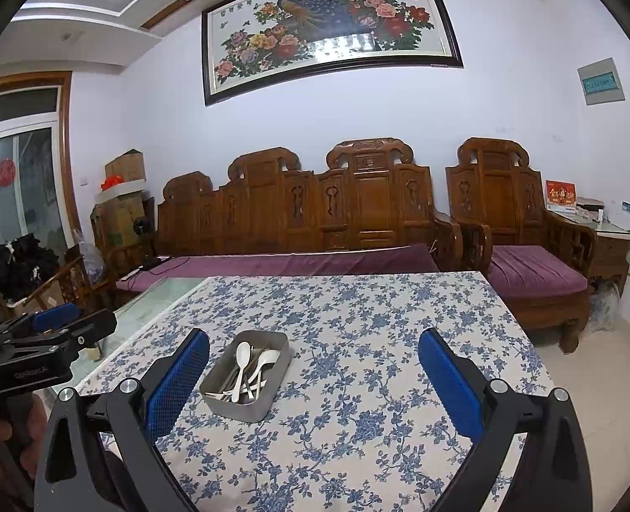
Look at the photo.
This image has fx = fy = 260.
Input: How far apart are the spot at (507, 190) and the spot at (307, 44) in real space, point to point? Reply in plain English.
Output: My estimate is 5.2 ft.
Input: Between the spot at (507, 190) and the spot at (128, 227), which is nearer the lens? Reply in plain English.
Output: The spot at (507, 190) is closer.
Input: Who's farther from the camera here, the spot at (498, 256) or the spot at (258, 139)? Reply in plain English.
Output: The spot at (258, 139) is farther.
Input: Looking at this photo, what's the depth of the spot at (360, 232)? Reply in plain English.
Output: Somewhere near 4.9 ft.
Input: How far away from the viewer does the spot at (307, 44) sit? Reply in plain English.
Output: I'd estimate 4.2 ft.
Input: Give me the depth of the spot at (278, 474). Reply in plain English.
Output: I'd say 0.9 ft.
